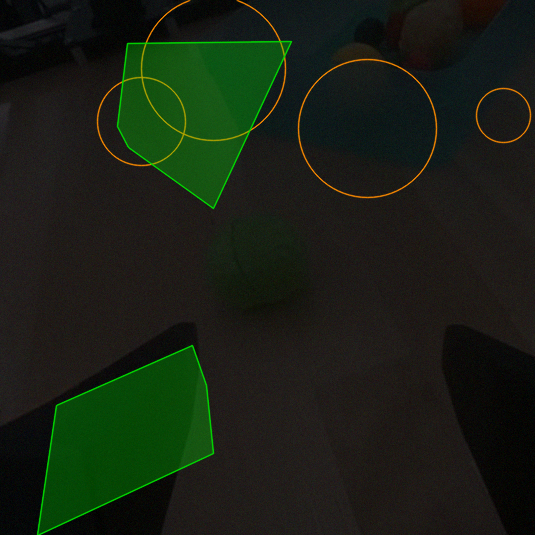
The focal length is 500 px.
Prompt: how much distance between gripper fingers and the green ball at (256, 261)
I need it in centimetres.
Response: 13.1

